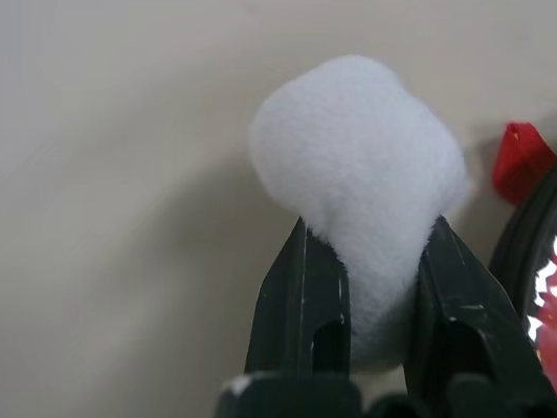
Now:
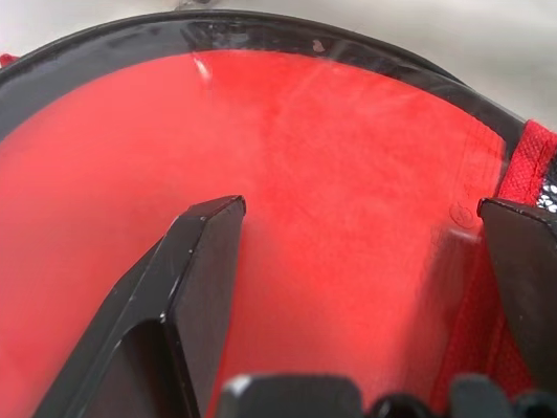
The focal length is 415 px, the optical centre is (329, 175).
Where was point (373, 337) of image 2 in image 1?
out of view
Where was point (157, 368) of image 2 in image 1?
on the gripper
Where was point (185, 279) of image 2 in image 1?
on the gripper
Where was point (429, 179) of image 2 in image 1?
out of view
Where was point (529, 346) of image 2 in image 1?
on the gripper
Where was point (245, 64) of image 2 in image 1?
out of view
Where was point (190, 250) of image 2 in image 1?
on the gripper
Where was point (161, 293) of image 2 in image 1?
on the gripper
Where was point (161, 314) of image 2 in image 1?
on the gripper
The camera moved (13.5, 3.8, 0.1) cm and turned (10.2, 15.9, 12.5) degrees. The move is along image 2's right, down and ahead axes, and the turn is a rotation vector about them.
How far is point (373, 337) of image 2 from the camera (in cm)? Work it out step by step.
Match in image 1: out of view, so can't triangulate
Estimated depth ≈ 9.4 cm
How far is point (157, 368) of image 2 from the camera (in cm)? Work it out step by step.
Match in image 1: it moves with the camera, so can't triangulate
Estimated depth ≈ 6.1 cm
